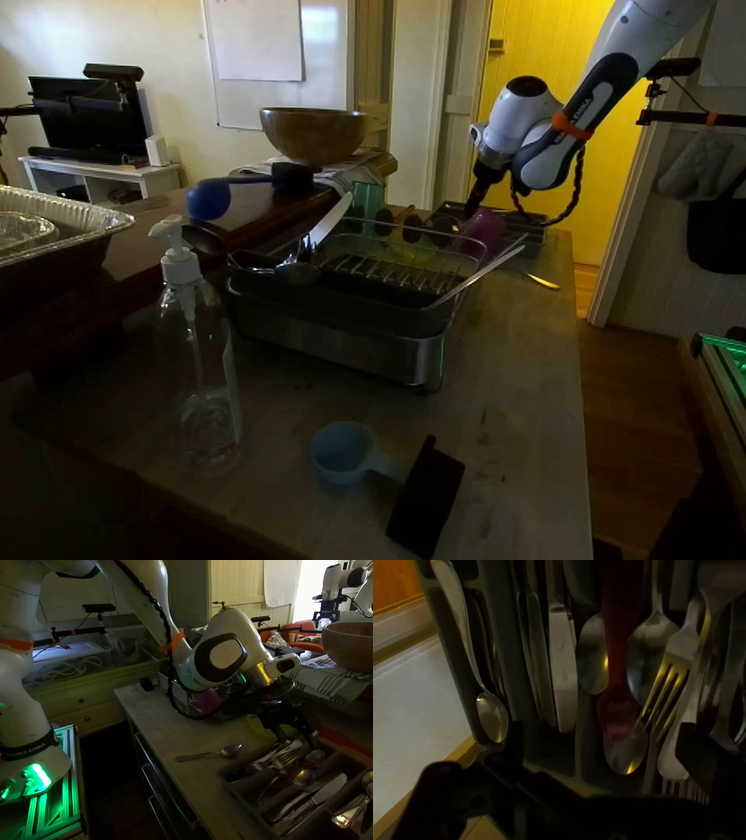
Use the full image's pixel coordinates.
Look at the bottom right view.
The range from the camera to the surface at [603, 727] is 25.1 cm.
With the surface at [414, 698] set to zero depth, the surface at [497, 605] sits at -143.7 cm.
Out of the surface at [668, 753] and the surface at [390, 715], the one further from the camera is the surface at [390, 715].
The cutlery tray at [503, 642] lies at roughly 22.9 cm from the camera.
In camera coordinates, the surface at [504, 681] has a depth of 24.9 cm.
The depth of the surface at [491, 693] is 28.3 cm.
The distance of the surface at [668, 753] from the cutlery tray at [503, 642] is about 15.2 cm.
